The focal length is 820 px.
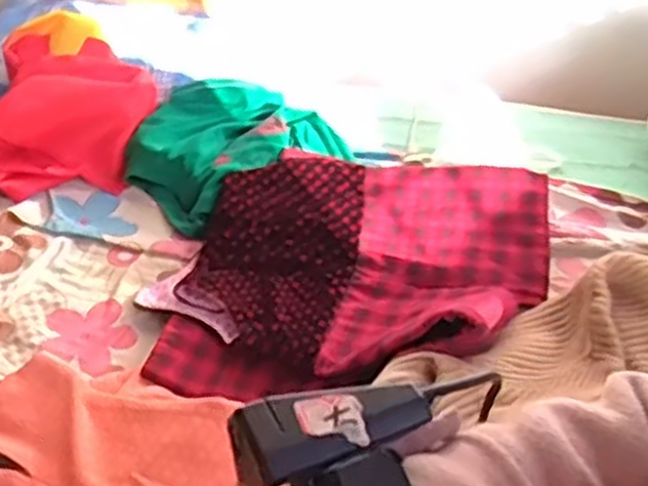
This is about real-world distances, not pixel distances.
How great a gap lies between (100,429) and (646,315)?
541mm

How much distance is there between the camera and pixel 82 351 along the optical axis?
88.9 cm

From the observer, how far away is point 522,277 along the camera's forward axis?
0.923 m

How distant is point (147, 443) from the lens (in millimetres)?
734

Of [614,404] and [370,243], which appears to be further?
[370,243]

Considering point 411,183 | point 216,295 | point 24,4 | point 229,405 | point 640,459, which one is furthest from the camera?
point 24,4

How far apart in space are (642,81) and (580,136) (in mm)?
370

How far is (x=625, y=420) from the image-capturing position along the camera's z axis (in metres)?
0.338

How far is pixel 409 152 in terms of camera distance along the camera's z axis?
3.815ft

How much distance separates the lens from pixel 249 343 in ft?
2.784

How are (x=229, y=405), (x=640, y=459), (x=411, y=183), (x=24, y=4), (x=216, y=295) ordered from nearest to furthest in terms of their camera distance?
(x=640, y=459) → (x=229, y=405) → (x=216, y=295) → (x=411, y=183) → (x=24, y=4)

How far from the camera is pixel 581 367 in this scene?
0.810 meters

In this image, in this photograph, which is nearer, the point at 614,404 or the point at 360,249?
the point at 614,404

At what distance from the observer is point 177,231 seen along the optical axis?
1.012 meters

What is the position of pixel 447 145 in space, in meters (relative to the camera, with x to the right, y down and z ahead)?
(0.169, -0.136, 1.125)

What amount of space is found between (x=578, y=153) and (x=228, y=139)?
0.490 metres

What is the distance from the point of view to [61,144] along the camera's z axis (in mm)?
1073

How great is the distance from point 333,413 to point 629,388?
0.135 meters

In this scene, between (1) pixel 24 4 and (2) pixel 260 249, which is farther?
(1) pixel 24 4

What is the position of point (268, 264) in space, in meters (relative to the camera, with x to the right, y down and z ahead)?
(-0.067, 0.024, 0.970)

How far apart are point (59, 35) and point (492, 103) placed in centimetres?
62.4

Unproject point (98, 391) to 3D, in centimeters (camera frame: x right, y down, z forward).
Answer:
(-22.2, 14.4, 81.0)

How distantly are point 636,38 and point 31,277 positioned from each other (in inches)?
39.80
